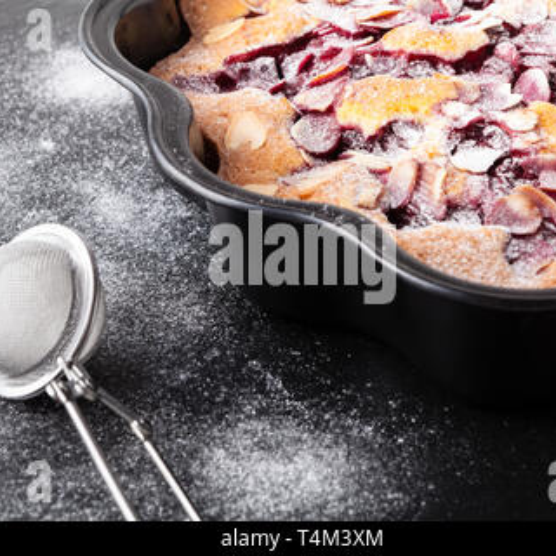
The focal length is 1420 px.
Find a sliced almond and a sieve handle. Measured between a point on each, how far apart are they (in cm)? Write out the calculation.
Sliced almond: pixel (549, 209), depth ≈ 40.4 cm
Sieve handle: pixel (92, 447), depth ≈ 37.3 cm
Offset in the image plane ≈ 14.1 cm
Depth offset = 40.4 - 37.3 = 3.1 cm
Straight-line distance = √(offset in the image plane² + depth offset²) = √(14.1² + 3.1²) = 14.4 cm
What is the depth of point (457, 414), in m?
0.396
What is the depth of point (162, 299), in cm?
43.5
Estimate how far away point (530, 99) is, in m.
0.438
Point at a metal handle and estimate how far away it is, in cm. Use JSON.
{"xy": [134, 424], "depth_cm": 37.5}
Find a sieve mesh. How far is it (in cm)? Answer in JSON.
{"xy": [18, 304], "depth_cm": 39.9}
